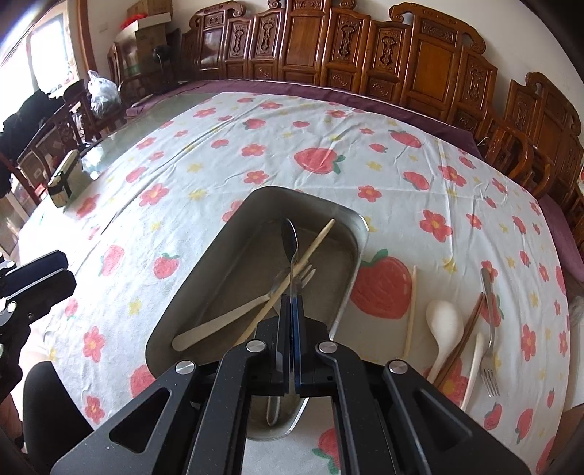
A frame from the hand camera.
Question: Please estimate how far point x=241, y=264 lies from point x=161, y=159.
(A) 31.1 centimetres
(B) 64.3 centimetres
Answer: (A)

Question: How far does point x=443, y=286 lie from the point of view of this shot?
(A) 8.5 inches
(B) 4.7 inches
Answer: (A)

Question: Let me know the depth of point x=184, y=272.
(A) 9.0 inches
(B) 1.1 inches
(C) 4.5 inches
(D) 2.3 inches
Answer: (A)

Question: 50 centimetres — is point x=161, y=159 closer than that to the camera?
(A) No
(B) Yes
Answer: (B)

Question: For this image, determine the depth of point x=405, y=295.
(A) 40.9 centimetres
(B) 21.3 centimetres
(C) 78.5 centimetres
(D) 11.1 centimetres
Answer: (B)

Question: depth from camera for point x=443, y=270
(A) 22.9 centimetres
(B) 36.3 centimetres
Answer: (A)

